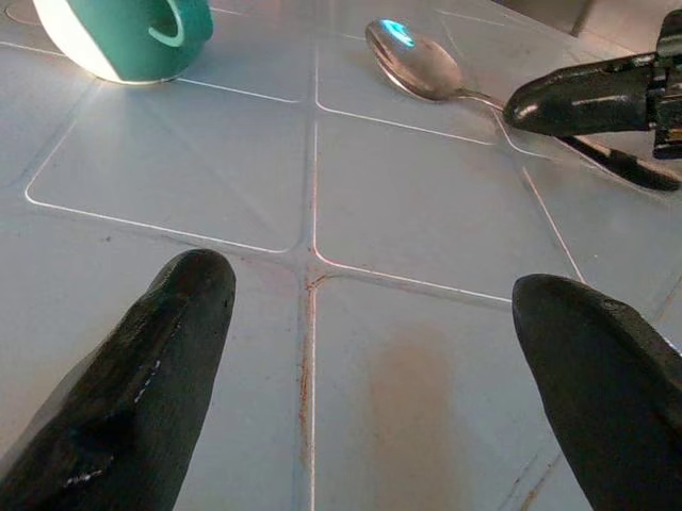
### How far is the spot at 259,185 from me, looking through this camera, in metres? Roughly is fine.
0.18 m

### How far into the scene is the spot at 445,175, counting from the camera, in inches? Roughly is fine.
8 in

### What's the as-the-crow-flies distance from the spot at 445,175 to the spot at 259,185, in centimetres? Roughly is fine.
9 cm

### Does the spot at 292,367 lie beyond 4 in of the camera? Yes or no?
yes

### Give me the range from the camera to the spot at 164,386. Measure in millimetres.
65 mm

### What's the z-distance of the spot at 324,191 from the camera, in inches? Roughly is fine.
7 in

